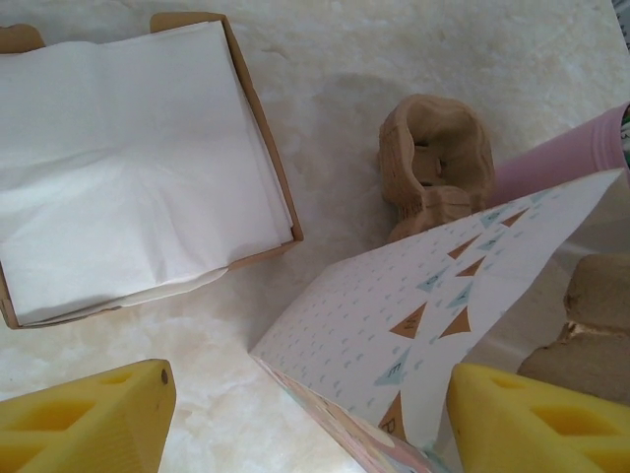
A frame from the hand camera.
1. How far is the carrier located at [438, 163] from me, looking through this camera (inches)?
15.6 inches
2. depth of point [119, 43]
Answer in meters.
0.313 meters
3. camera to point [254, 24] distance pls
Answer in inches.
15.9 inches
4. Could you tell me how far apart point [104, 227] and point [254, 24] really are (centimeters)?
26.6 centimeters
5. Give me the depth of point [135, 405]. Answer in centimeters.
7.5 centimeters
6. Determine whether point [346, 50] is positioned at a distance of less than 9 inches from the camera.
nope
